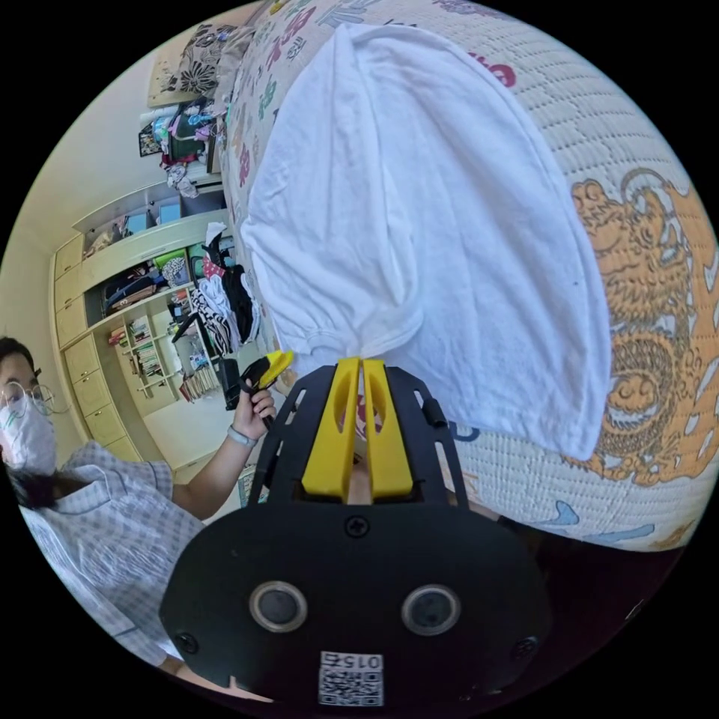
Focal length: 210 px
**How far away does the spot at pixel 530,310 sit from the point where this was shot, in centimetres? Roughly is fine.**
8 cm

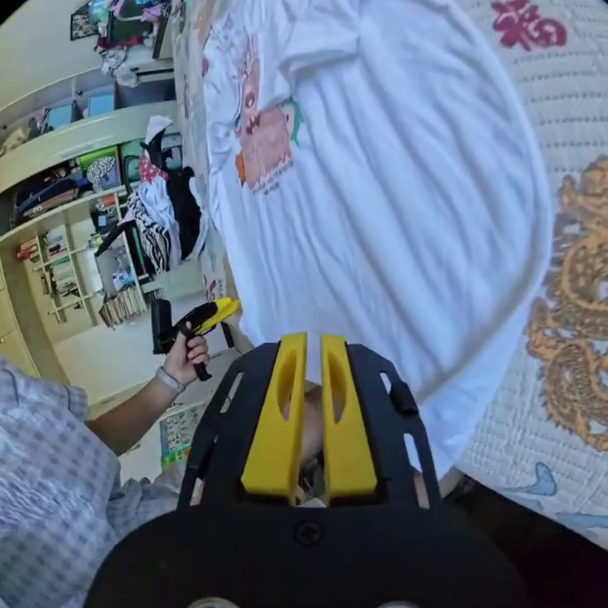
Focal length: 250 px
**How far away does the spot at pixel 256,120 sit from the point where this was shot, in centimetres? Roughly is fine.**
26 cm

